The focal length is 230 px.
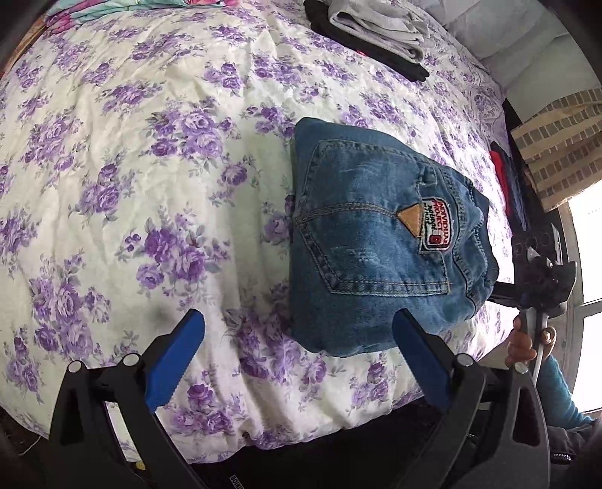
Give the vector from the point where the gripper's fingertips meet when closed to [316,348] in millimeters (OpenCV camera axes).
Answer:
(12, 29, 4)

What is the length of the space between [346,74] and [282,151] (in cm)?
20.7

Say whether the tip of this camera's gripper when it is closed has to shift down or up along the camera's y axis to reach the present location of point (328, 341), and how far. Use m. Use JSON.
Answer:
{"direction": "down", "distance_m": 0.022}

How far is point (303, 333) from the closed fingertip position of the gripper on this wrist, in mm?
24

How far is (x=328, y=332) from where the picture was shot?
0.13 m

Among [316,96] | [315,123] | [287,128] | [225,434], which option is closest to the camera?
[225,434]

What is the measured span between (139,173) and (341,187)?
0.456 ft

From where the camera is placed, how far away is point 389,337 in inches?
4.97

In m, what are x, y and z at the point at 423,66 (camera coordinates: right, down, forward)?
(0.362, -0.519, 0.438)

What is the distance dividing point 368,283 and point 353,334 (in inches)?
1.23

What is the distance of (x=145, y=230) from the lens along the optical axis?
12.1 cm

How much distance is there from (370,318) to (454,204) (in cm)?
12.7

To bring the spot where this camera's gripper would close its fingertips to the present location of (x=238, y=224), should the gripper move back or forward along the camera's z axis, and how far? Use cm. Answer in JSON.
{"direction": "forward", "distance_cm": 2.6}

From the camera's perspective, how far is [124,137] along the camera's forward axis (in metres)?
0.13

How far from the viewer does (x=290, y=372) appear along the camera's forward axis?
0.490 feet

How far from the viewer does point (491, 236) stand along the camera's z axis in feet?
1.10

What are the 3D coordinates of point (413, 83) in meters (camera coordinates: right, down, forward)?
(0.249, -0.352, 0.359)

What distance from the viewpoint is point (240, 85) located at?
0.19 m

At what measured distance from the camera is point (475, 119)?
52.3 cm

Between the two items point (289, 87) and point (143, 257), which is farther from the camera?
point (289, 87)

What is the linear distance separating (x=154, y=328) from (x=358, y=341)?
4.75 inches

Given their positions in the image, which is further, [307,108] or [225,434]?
[307,108]

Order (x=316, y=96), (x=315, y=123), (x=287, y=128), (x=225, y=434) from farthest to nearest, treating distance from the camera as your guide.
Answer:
(x=316, y=96) → (x=287, y=128) → (x=315, y=123) → (x=225, y=434)

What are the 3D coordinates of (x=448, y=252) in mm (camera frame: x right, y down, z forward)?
(121, 5, 157)

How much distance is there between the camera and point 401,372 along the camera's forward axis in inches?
7.34

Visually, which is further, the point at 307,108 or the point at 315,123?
the point at 307,108

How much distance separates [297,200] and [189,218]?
0.249 ft
